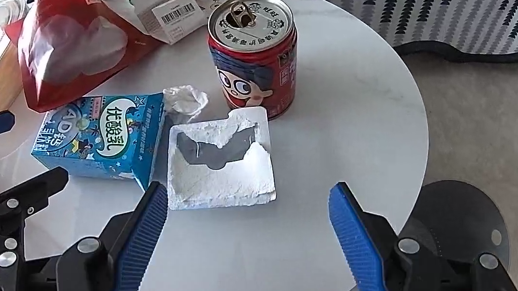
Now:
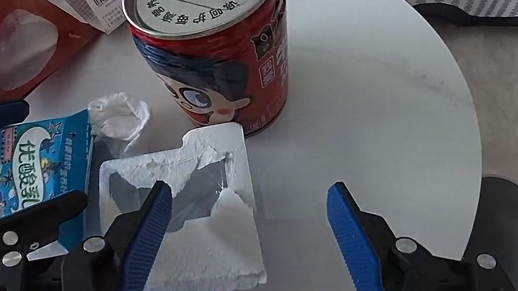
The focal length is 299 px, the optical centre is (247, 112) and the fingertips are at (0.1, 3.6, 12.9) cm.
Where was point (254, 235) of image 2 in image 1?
[270, 169]
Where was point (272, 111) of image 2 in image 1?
[284, 103]
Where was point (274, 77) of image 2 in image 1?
[288, 80]
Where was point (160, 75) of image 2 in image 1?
[222, 71]
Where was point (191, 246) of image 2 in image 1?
[229, 177]
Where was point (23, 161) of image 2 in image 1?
[110, 120]
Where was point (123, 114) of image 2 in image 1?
[188, 100]
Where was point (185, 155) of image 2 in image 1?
[229, 123]
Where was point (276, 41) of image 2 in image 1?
[290, 59]
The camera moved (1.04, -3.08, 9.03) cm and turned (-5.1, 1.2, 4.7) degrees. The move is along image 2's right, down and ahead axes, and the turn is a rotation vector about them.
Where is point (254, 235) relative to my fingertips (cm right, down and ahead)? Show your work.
Match in image 1: (270, 169)
Lens distortion: small
Without the rotation = (270, 169) rotated by (5.1, -1.2, -4.7) degrees = (267, 140)
Shift in y = 140 - 235 = -95 px
Pixels from centre = 140 - 112 = 28 px
Depth = (focal length * move down - pixels from centre * move ahead) / shift = (299 * (-3.08) - 28 * 9.03) / (-95) = (-920.92 - 252.84) / (-95) = -1173.76 / (-95) = 12.4 cm
Right of the camera: about 0.3 cm
Down from the camera: about 5.4 cm
From the fingertips = (right, down, depth) - fingertips = (0.3, 5.4, 12.4) - (0.1, 3.6, 12.9) = (0.2, 1.8, -0.5) cm
Would closing now pinch that exact spot? maybe
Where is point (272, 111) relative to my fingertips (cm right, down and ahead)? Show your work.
Match in image 1: (284, 103)
Lens distortion: small
Without the rotation = (284, 103) rotated by (5.1, -1.2, -4.7) degrees = (276, 74)
Shift in y = 74 - 111 = -37 px
Pixels from centre = 74 - 112 = -38 px
Depth = (focal length * move down - pixels from centre * move ahead) / shift = (299 * (-3.08) - (-38) * 9.03) / (-37) = (-920.92 - (-343.14)) / (-37) = -577.78 / (-37) = 15.6 cm
Right of the camera = (x - centre x) * depth / focal length = (272 - 247) * 15.6 / 299 = 1.3 cm
Down from the camera = (y - centre y) * depth / focal length = (111 - 112) * 15.6 / 299 = -0.1 cm
From the fingertips = (right, down, depth) - fingertips = (1.3, -0.1, 15.6) - (0.1, 3.6, 12.9) = (1.2, -3.7, 2.7) cm
Would closing now pinch that exact spot? no
